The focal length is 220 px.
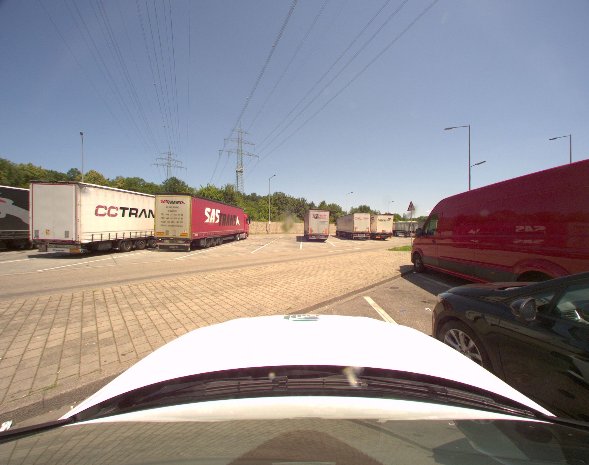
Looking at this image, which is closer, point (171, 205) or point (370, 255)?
point (370, 255)

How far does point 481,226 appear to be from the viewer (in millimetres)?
4956

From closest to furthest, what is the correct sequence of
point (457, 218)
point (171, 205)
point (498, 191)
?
point (498, 191), point (457, 218), point (171, 205)

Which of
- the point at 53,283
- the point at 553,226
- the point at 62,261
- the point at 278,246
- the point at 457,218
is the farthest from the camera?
the point at 278,246

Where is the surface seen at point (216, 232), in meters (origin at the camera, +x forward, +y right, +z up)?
(19.63, -7.28, -0.14)

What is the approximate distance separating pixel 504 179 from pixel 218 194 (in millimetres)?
44851

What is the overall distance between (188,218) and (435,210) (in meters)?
14.0

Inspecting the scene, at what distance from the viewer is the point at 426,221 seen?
303 inches

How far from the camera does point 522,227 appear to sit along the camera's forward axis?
3.97 metres

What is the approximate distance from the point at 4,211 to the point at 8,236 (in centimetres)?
153

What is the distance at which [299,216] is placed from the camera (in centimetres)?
6001

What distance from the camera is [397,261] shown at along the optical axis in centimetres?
1000

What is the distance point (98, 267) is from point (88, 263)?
76.8 inches

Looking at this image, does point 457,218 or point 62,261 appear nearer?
point 457,218

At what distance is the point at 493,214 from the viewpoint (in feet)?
15.2

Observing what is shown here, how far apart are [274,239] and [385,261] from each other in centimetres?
2205

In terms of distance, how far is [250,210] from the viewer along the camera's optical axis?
49.3 metres

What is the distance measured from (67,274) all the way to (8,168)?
109193 millimetres

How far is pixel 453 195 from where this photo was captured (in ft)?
20.2

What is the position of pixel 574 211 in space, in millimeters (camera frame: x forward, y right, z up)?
(3197, 3996, 286)

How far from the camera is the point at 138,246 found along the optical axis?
15716 millimetres

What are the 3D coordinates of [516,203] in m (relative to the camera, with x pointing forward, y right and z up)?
(4.13, 4.09, 0.51)

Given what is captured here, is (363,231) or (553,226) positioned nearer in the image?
(553,226)
